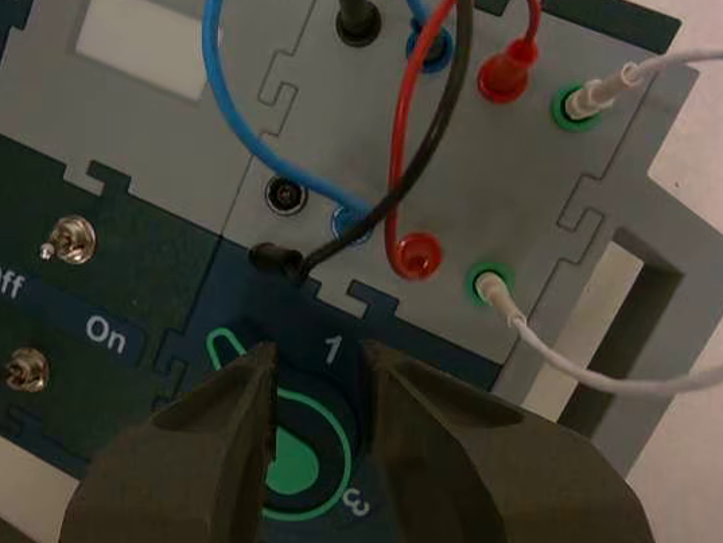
The camera's distance to the green knob located at 313,445 comes out to 17.6 centimeters.
The distance between the lens and the spot at 42,380 is 20.2 centimeters.
Between the spot at 549,35 and the spot at 566,399, the one lying at greater depth is the spot at 566,399.
The green knob located at 313,445 and the spot at 549,35 sit about 14.0 centimeters from each other.
